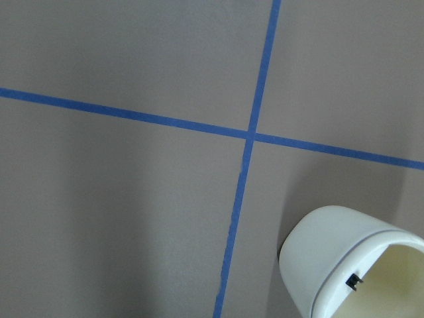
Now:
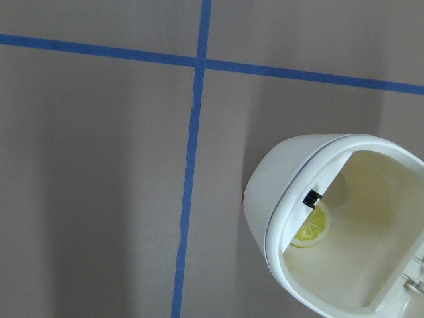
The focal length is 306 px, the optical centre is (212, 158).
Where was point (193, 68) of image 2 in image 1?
[244, 140]
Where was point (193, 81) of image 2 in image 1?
[243, 150]
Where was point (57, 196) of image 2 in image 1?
[117, 243]
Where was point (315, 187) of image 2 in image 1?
[356, 272]
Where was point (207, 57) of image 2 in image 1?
[257, 131]
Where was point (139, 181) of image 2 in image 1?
[189, 234]
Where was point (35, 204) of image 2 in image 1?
[97, 249]
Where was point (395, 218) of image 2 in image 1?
[414, 290]
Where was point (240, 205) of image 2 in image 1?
[274, 260]
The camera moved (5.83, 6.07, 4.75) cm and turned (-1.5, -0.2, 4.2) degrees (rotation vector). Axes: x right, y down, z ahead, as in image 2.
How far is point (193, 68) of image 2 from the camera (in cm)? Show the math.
Same point in image 1: (244, 140)
Lens distortion: small
Corrected for the turn = (244, 140) rotated by (1.5, 0.2, -4.2) degrees = (243, 130)
Parallax in y = 130 - 68 = 62 px
Pixels from centre = 130 - 158 = -28 px
Depth = (focal length * move down - pixels from centre * move ahead) / parallax = (306 * 6.07 - (-28) * 4.75) / 62 = (1857.42 - (-133)) / 62 = 1990.42 / 62 = 32.1 cm
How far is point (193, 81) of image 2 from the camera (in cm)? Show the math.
Same point in image 1: (243, 150)
Lens distortion: small
Corrected for the turn = (243, 150) rotated by (1.5, 0.2, -4.2) degrees = (243, 140)
Parallax in y = 140 - 81 = 59 px
Pixels from centre = 140 - 158 = -18 px
Depth = (focal length * move down - pixels from centre * move ahead) / parallax = (306 * 6.07 - (-18) * 4.75) / 59 = (1857.42 - (-85.5)) / 59 = 1942.92 / 59 = 32.9 cm
